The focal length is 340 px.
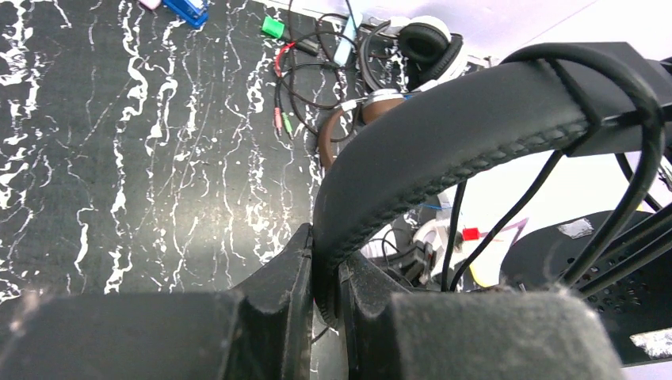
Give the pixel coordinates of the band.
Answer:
(444,134)

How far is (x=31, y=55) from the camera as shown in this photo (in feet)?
1.44

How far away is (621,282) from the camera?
0.16 m

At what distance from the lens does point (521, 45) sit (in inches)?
30.77

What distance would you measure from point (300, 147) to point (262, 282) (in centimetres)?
50.4

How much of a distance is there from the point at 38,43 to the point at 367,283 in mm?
572

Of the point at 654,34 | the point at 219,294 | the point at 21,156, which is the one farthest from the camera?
the point at 654,34

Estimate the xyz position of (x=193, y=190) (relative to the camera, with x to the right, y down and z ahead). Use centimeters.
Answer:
(-19.8, -0.4, 49.7)

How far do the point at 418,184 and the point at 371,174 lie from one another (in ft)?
0.04

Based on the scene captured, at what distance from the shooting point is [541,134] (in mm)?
72

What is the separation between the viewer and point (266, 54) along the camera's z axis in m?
0.58

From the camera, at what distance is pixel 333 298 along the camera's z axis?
11.3 cm

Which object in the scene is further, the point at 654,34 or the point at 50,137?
the point at 654,34

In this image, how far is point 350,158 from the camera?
9.6cm

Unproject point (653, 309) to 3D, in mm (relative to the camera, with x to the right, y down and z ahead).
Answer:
(144, 52, 151)

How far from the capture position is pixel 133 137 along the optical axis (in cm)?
47.4

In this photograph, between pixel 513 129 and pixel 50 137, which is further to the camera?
pixel 50 137
